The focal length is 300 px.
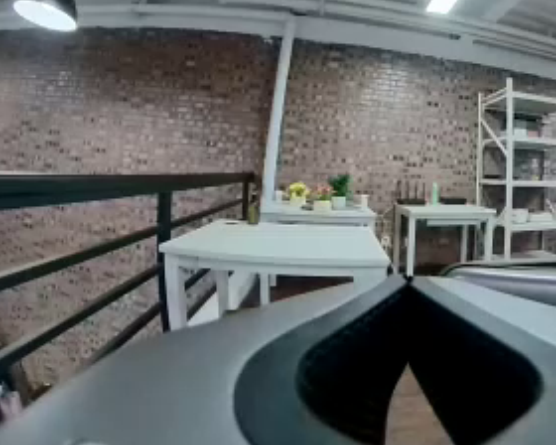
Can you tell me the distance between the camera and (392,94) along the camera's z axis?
2.60 metres

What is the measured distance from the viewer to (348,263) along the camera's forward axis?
3.147 feet

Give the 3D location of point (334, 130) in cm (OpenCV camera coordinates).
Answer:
(50.4, -86.8, 275.4)

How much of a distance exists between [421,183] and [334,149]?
3.094 ft

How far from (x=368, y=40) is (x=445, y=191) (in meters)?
1.77

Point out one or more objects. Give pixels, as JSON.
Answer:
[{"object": "shelf", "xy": [531, 165]}]

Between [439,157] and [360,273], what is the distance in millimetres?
2282

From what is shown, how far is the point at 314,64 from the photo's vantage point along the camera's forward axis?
8.778 feet

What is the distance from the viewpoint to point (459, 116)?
2522mm

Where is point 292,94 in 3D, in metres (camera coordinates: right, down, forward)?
(0.087, -1.205, 2.759)

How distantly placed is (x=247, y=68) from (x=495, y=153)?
2.75m

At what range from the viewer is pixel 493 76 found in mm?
2363

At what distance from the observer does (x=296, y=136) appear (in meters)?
2.82

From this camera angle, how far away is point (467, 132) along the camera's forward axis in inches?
99.88

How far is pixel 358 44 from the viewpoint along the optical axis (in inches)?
99.91
